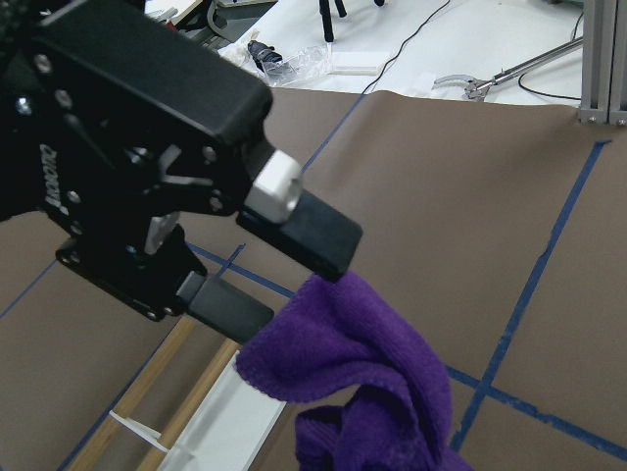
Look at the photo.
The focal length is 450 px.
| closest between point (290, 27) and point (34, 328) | Point (34, 328). |
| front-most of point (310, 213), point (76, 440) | Point (310, 213). |
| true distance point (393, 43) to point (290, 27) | 419 mm. |
